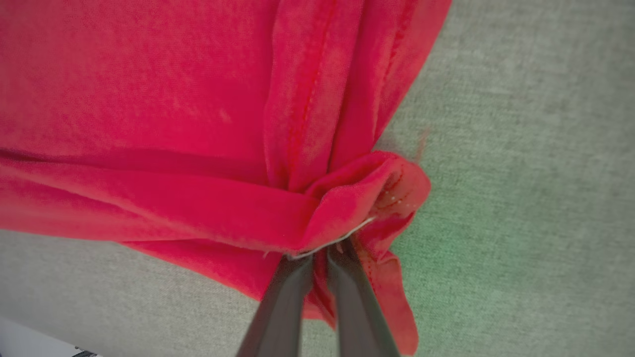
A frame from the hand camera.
camera to the surface at 251,141 distance pls
Round it.
8 centimetres.
Tell me if the surface at 344,95 is beyond 16 centimetres from the camera.
No.
How far away does the surface at 152,284 sit from the point where this was shot? Round it.
11 centimetres.
Report the depth value at the surface at 142,297. Round it.
12 centimetres.
Tell me the distance from the camera to the surface at 406,137. Round it.
7 centimetres.
Please tell me the depth of the surface at 572,132 as seen from the camera. Round it.
7 centimetres.
From this vantage point, how far off is the surface at 267,69? Round it.
7 centimetres.
